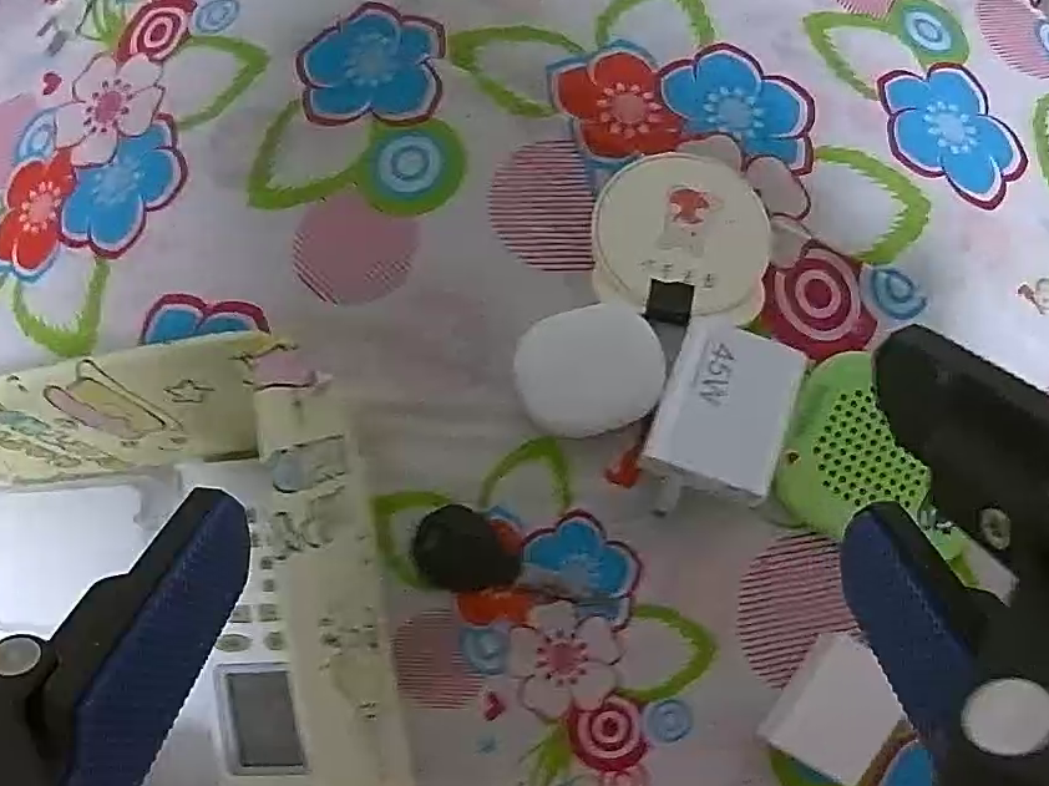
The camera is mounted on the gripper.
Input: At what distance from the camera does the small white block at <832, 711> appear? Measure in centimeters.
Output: about 21.7 centimeters
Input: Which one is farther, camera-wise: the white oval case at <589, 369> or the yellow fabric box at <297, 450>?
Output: the white oval case
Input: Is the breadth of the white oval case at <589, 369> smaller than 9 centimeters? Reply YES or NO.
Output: YES
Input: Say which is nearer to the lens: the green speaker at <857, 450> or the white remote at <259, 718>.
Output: the white remote
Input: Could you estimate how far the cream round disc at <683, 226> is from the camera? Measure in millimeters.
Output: about 308 millimeters
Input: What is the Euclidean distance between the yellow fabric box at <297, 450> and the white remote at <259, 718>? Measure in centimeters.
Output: about 10.9 centimeters
